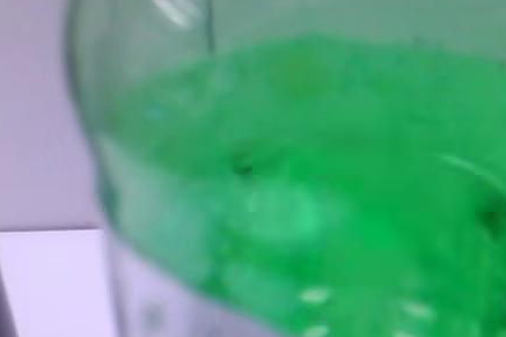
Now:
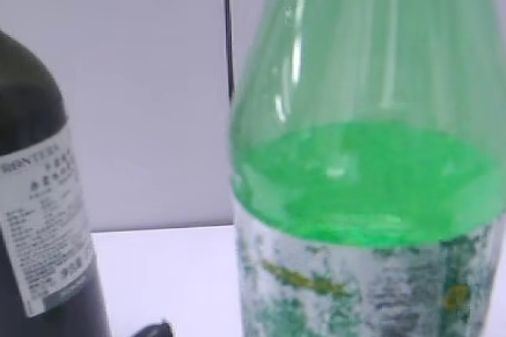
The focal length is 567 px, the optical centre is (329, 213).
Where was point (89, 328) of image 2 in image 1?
out of view
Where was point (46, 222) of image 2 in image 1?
out of view
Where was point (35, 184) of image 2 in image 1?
out of view
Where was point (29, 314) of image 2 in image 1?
out of view
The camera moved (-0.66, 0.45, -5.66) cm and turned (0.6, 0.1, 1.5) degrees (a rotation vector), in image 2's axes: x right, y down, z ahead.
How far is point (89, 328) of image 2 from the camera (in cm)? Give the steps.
Match in image 1: out of view, so can't triangulate
Estimated depth ≈ 22.3 cm
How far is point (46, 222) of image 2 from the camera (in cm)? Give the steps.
Match in image 1: out of view, so can't triangulate
Estimated depth ≈ 19.0 cm
